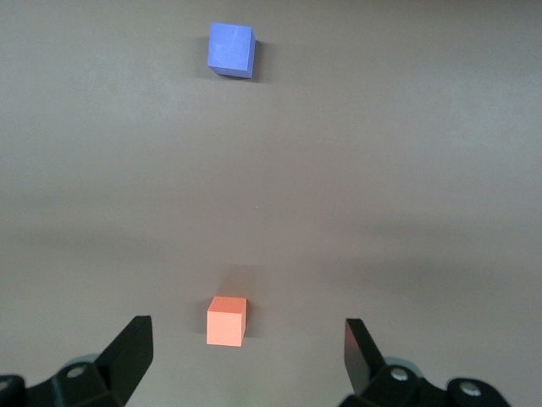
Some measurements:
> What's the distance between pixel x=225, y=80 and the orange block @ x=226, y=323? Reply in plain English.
410 millimetres or so.
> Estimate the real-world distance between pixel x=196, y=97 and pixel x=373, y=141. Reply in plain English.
Just about 304 millimetres.
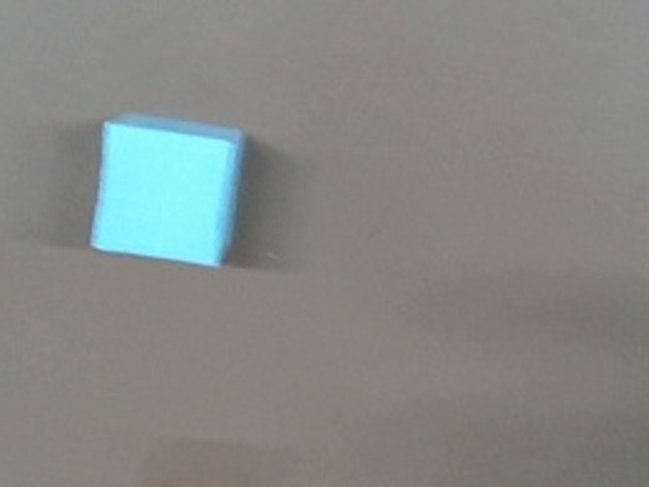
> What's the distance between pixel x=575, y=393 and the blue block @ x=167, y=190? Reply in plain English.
254 millimetres or so.
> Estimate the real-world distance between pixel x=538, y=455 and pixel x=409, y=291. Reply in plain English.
Just about 122 millimetres.
